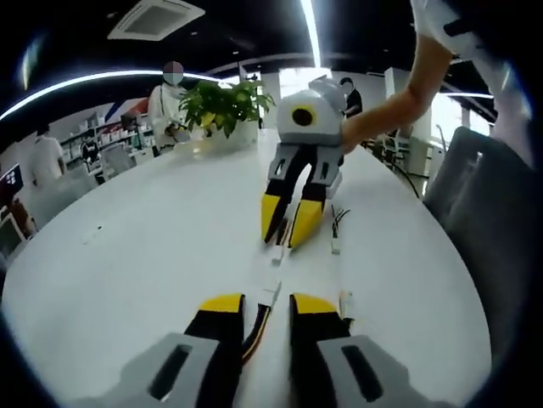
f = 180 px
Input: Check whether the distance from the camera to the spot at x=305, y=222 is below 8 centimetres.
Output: No
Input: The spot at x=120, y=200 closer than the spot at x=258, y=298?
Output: No
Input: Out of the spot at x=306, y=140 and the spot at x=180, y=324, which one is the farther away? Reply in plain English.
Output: The spot at x=306, y=140 sits farther back.
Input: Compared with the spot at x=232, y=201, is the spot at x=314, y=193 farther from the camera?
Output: No
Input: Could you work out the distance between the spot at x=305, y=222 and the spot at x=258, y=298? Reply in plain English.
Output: About 8.1 centimetres, straight-line.
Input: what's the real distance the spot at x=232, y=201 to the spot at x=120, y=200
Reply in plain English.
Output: Around 34.1 centimetres.
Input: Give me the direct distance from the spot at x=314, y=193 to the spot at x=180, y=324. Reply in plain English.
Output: Around 17.1 centimetres.
